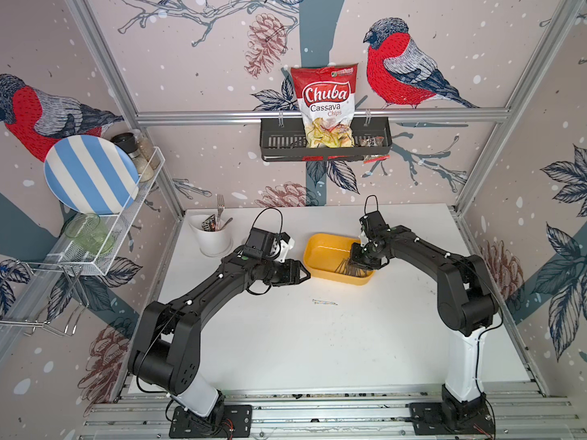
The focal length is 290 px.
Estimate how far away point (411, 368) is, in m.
0.848
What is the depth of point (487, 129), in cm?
103.6
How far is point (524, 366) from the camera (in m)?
0.840
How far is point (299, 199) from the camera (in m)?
1.250
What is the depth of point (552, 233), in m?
0.814
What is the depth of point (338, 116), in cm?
85.8
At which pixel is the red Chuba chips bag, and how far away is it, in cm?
(328, 117), 85.2 cm
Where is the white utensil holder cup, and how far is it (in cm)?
(212, 242), 101.9 cm
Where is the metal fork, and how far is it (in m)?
(219, 198), 1.073 m
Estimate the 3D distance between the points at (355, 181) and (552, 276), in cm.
70.4
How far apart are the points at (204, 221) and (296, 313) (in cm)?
46.4
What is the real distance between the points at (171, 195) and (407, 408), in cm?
109.3
